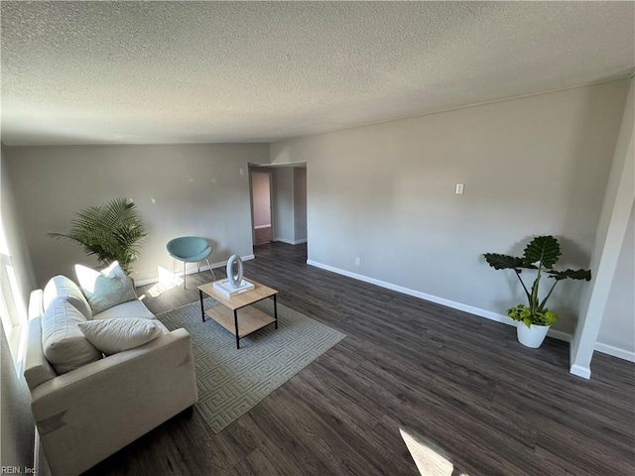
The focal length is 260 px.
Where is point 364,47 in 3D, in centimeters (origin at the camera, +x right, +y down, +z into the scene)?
(25, -101, 135)

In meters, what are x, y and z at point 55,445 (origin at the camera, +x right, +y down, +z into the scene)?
(-1.34, 1.06, 1.30)

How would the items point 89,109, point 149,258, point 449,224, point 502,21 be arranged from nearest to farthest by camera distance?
point 502,21
point 89,109
point 449,224
point 149,258

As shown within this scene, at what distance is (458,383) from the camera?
2.16m

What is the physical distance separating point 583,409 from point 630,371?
0.90 meters

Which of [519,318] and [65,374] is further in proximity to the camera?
[519,318]

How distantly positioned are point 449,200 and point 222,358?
3133 millimetres

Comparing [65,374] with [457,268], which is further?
[457,268]

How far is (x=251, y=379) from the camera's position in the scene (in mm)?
2199

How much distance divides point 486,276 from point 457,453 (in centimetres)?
206

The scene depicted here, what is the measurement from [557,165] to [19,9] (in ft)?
12.1

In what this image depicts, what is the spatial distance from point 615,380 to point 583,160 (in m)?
1.96

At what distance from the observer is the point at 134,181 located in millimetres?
3992

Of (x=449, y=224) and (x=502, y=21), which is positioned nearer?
(x=502, y=21)

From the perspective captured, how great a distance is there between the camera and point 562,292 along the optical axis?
2658 mm

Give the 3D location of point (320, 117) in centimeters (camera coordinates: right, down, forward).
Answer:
(4, -140, 298)

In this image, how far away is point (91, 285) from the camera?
8.54ft

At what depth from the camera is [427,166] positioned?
10.9 feet

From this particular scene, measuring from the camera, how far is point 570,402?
1982 millimetres

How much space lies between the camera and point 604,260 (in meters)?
2.00

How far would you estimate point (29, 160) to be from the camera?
3281 millimetres

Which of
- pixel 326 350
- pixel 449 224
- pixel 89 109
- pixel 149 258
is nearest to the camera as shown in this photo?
pixel 89 109

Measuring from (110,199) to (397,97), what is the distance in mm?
4176
